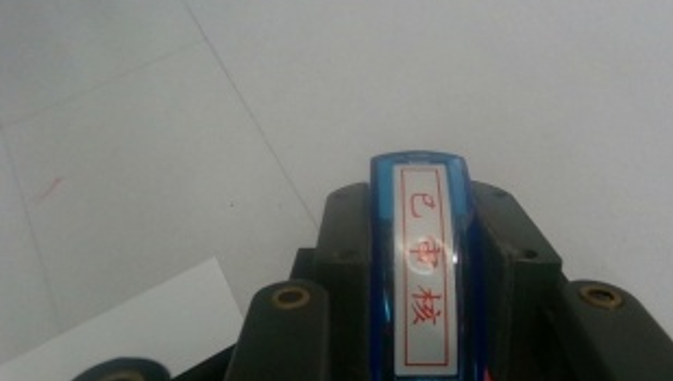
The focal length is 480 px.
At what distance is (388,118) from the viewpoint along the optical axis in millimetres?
193

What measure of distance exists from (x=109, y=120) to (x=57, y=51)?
0.169ft

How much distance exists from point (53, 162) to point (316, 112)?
108 millimetres

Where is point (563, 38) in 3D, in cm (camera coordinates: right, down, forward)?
(10.1, -6.8, 20.4)

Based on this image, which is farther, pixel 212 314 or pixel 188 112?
pixel 188 112

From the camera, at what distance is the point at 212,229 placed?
7.02 inches

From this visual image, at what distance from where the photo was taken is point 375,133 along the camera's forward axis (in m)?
0.190

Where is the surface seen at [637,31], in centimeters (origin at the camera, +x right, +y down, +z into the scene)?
(13.5, -7.2, 20.2)

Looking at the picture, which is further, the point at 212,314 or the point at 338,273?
the point at 212,314

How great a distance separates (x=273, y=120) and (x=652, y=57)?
0.165 meters

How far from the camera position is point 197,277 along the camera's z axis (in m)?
0.171

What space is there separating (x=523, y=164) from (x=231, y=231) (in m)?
0.113

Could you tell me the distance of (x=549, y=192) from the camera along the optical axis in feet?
0.562

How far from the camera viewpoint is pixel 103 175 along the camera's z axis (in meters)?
0.194

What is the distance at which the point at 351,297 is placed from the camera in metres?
0.074

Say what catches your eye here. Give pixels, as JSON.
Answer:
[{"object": "blue stamp", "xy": [425, 279]}]

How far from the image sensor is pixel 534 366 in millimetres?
74

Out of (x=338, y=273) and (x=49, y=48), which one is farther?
(x=49, y=48)
